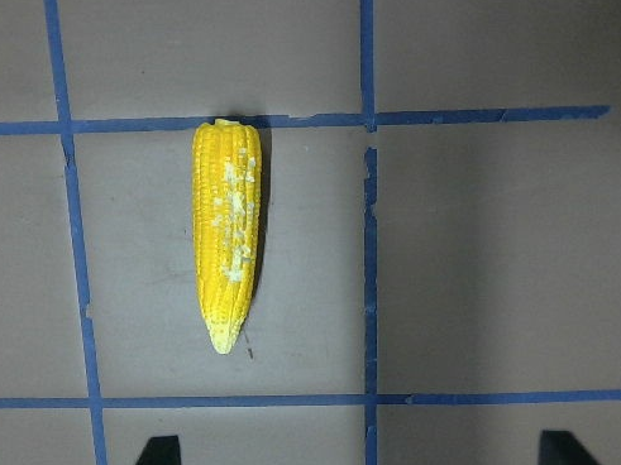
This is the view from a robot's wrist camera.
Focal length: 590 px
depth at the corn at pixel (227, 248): 43.8 centimetres
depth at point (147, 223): 48.4 centimetres
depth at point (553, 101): 45.1 centimetres
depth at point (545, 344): 49.8 centimetres
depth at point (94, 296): 50.0 centimetres
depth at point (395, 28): 44.2 centimetres
